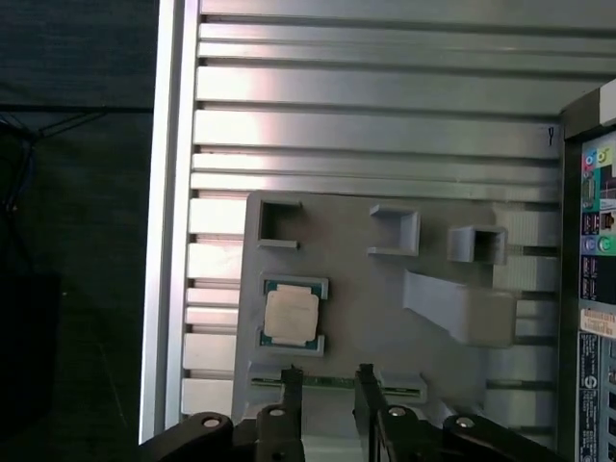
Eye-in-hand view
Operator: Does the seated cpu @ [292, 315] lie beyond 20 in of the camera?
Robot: No
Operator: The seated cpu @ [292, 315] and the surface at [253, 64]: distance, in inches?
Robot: Roughly 8.9 in
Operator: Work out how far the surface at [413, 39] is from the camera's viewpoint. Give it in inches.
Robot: Roughly 13.6 in
